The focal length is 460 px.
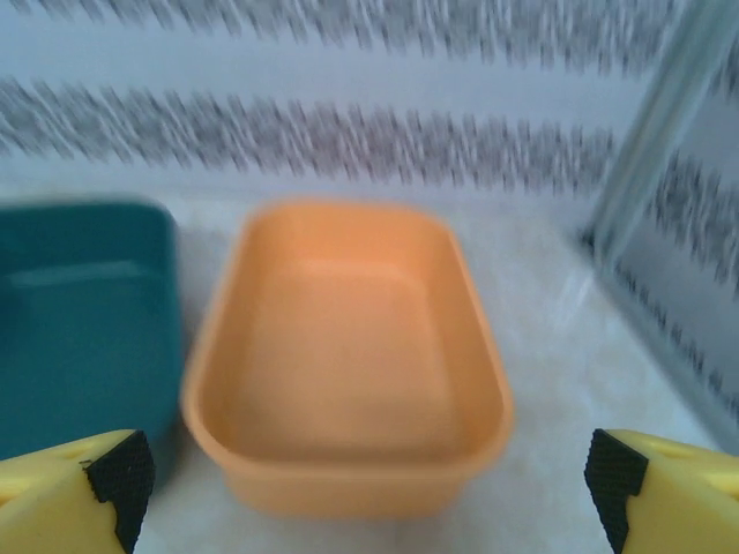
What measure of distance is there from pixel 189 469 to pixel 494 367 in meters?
0.18

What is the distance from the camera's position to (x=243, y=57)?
421 mm

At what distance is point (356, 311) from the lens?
370 mm

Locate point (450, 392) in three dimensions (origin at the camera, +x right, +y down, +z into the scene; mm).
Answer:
(55, 75, 308)

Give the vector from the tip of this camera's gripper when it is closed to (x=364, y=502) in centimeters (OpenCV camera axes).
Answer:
(-0.3, 7.2, 12.7)

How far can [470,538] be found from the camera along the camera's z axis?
240mm

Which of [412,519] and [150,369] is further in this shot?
[150,369]

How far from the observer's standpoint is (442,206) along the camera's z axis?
53.0cm

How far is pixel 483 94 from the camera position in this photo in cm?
45.6

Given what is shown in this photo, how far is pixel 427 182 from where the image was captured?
511mm

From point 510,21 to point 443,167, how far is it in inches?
5.96

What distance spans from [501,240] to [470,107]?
0.14 m

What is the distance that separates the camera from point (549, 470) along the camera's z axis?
0.910 feet

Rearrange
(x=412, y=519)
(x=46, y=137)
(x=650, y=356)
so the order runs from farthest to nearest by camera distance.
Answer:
(x=46, y=137) → (x=650, y=356) → (x=412, y=519)

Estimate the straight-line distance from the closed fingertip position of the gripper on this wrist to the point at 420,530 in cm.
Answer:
17.9

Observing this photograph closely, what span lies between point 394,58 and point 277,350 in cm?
29.6

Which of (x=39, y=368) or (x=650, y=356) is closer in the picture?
(x=39, y=368)

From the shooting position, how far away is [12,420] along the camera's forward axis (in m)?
0.26

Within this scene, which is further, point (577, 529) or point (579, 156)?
point (579, 156)

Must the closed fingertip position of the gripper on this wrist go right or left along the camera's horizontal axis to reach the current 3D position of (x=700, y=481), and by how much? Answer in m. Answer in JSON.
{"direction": "right", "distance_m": 0.049}

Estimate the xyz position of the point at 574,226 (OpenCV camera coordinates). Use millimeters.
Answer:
(253, -68, 559)

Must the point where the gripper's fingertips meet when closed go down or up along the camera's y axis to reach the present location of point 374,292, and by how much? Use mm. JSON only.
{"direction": "up", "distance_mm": 26}

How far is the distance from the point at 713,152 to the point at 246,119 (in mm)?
446

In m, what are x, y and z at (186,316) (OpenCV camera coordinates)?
(-0.141, 0.027, 0.349)

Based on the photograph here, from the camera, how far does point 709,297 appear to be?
413mm

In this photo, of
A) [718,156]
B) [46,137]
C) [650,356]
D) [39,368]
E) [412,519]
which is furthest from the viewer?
[46,137]

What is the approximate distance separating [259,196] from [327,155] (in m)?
0.09
